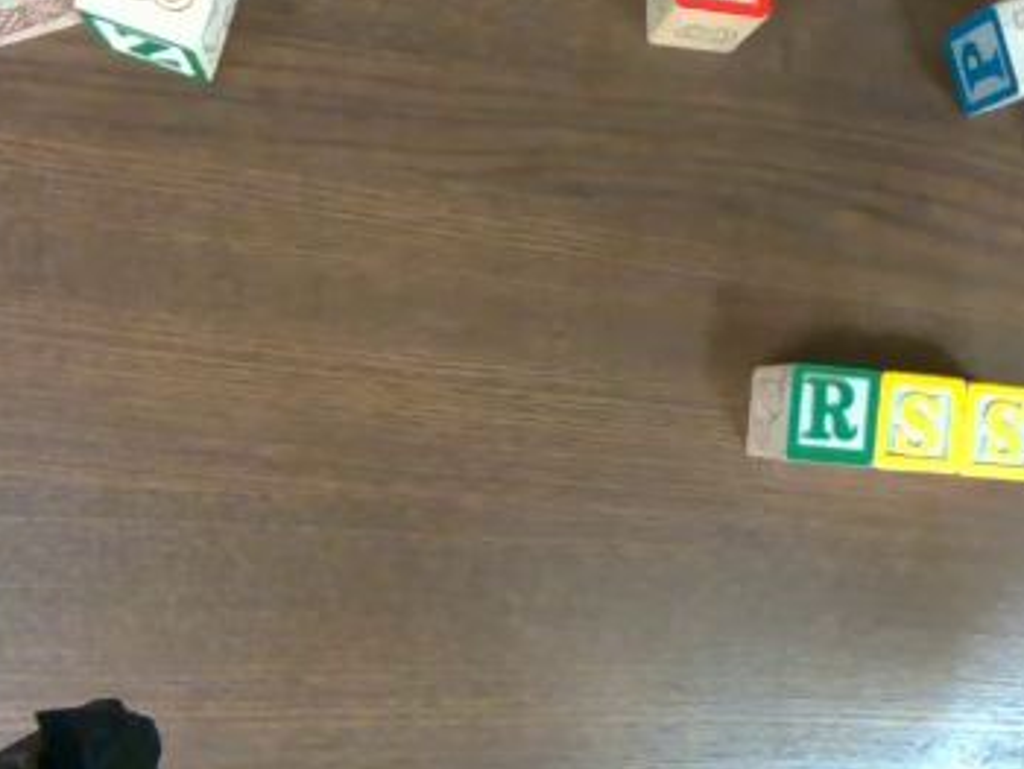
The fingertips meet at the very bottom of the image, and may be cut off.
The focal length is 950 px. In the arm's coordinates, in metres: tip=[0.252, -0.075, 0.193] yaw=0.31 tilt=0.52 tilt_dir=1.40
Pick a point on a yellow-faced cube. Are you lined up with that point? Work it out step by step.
Yellow-faced cube: pixel (925, 399)
Going straight down, the gripper lands at: (452, 521)
Error right in the picture ~ 0.144 m
Error up in the picture ~ 0.039 m
Picture right, in the arm's axes = (cos(yaw), sin(yaw)) = (cos(0.31), sin(0.31)) = (0.952, 0.305)
Picture up, in the arm's axes = (-sin(yaw), cos(yaw)) = (-0.305, 0.952)
Move = error right * picture right + error up * picture up = 0.144 * (0.952, 0.305) + 0.039 * (-0.305, 0.952) = (0.125, 0.081) m
Target = tip + move = (0.252, -0.075) + (0.125, 0.081) = (0.377, 0.006) m
Length of the move = sqrt(0.125**2 + 0.081**2) = 0.149 m
Lined up (within 0.02 m)? 0.149 >= 0.02, so no
